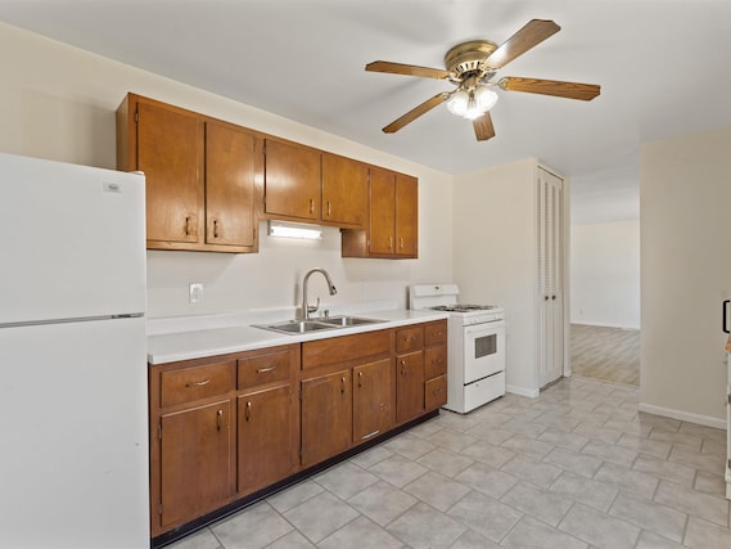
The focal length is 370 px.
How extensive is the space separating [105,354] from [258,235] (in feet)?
4.05

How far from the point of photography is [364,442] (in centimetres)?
270

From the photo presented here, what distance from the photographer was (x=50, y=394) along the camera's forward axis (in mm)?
1460

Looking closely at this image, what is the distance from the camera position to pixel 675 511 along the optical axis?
1.94 m

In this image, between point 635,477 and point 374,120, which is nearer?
point 635,477

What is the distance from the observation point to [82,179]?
154 cm

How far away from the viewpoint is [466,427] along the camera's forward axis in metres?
3.10

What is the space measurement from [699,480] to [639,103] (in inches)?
98.9

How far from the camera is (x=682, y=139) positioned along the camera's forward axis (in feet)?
10.3

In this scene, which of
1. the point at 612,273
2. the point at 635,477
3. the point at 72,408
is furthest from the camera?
the point at 612,273

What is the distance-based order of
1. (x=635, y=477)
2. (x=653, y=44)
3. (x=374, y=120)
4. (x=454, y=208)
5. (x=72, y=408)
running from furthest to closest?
(x=454, y=208), (x=374, y=120), (x=635, y=477), (x=653, y=44), (x=72, y=408)

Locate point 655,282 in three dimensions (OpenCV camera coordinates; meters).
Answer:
(2.67, 0.07, 3.30)

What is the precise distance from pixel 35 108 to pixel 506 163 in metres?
3.81

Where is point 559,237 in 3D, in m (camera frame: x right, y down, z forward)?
(2.36, -0.45, 4.39)

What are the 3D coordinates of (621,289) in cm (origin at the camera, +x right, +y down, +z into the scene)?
(578, 35, 813)

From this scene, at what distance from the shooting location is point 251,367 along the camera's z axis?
81.1 inches

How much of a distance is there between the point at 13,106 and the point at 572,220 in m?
9.06

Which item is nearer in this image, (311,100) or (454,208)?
(311,100)

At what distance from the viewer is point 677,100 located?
2.50m

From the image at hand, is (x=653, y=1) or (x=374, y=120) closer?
(x=653, y=1)

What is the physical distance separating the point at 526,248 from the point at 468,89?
7.53ft

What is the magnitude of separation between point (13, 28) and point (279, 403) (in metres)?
2.32

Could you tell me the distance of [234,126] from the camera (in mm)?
2346
